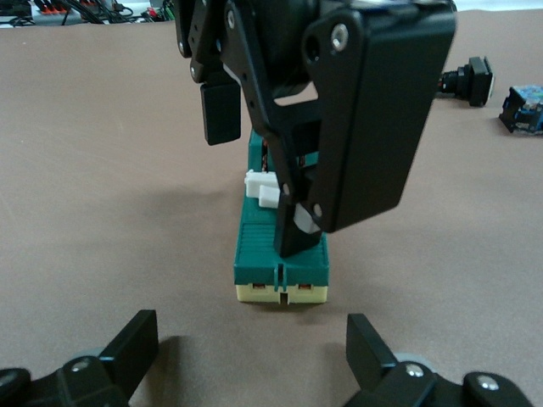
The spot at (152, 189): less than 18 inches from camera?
yes
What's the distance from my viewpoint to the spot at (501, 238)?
7.7 inches
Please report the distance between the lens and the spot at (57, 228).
8.3 inches
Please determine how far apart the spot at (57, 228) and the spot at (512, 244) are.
11.1 inches
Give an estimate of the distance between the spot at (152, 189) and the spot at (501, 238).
9.1 inches
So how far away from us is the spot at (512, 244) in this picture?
7.5 inches
